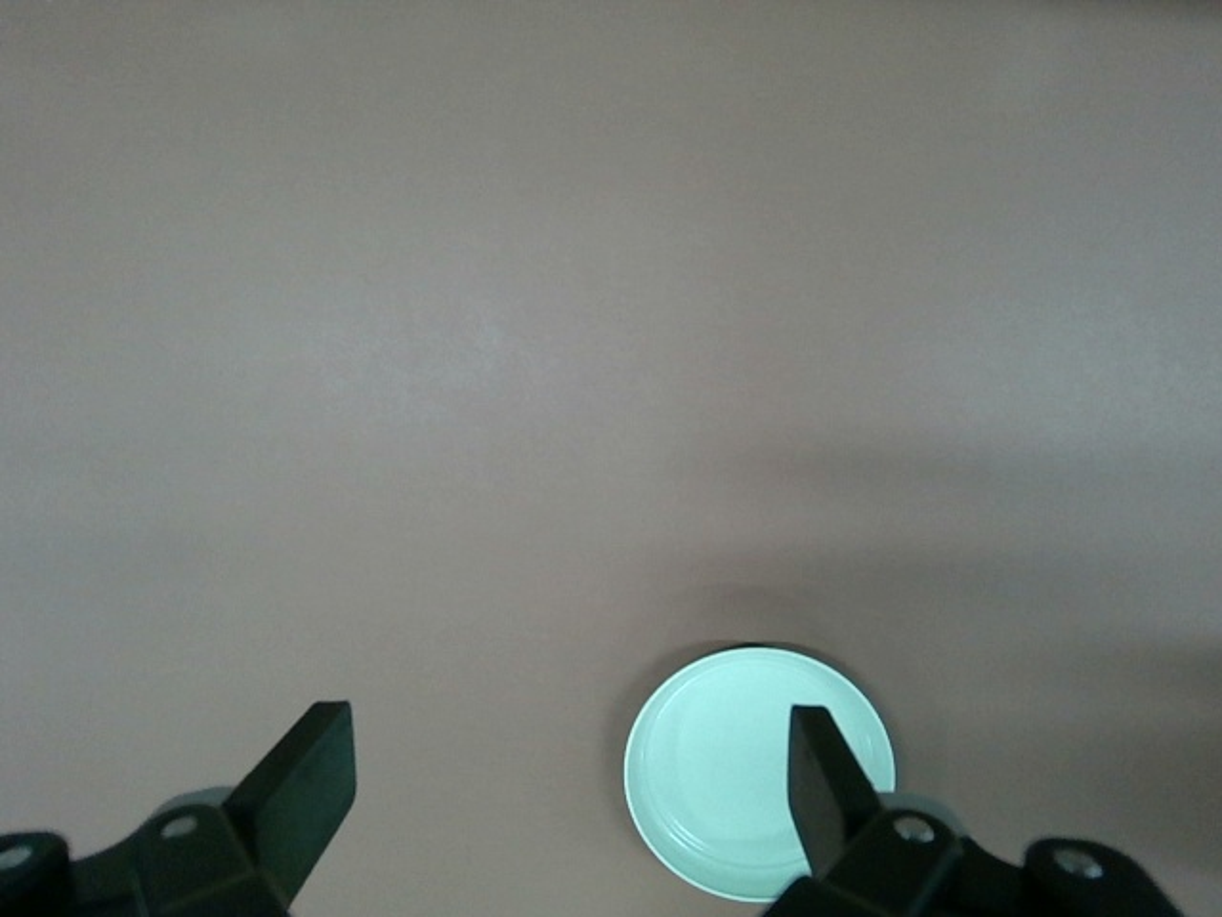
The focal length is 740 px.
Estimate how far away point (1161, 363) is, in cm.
51.4
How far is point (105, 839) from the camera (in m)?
0.600
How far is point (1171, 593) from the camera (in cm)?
52.5
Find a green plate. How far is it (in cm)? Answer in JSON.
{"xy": [707, 759], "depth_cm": 54.6}
